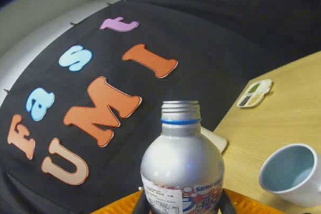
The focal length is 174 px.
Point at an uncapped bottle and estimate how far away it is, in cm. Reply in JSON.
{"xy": [182, 173], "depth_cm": 10.2}
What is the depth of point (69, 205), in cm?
86.4
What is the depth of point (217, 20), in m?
0.764
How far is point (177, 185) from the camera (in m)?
0.102
